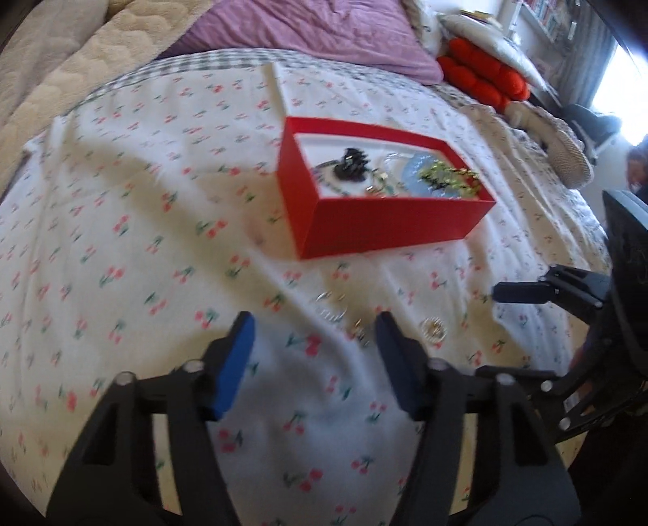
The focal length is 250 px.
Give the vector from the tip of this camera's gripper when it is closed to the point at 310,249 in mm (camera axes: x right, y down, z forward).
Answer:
(-2, -38, 25)

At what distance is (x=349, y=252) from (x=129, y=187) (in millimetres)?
181

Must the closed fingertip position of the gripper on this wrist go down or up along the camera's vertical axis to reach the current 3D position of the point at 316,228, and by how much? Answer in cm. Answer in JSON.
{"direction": "up", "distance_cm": 5.0}

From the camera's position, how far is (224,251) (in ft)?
0.471

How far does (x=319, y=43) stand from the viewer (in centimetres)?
42.1

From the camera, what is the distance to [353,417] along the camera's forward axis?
110 mm

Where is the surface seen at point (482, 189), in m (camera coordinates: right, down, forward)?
(0.160, -0.062, 0.191)

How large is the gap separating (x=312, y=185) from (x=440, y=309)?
0.409 feet

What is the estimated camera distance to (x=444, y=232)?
19.0cm

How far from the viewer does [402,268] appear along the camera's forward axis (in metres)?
0.172

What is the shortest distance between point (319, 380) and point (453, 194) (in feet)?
0.581

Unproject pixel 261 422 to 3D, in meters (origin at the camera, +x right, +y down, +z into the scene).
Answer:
(-0.025, 0.081, 0.099)

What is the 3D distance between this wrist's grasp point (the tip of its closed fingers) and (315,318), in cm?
0.9

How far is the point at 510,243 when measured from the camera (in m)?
0.233

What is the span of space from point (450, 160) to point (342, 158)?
13.2 centimetres

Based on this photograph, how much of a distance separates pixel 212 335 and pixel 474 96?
1.020 m

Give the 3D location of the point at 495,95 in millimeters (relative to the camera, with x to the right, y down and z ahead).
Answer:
(671, -589, 585)

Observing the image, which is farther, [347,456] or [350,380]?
[350,380]

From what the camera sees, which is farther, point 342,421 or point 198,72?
point 198,72

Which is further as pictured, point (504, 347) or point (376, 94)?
point (376, 94)

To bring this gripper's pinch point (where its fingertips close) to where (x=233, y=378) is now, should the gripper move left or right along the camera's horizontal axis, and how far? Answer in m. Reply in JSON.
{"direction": "left", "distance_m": 0.029}

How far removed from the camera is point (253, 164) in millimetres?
202

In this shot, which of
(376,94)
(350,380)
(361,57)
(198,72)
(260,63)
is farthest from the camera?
(361,57)

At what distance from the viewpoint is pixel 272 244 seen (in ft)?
0.536

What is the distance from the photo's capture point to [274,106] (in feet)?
0.836

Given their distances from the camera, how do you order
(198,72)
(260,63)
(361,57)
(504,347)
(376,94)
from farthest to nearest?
(361,57)
(376,94)
(260,63)
(198,72)
(504,347)

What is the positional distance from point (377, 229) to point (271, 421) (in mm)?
129
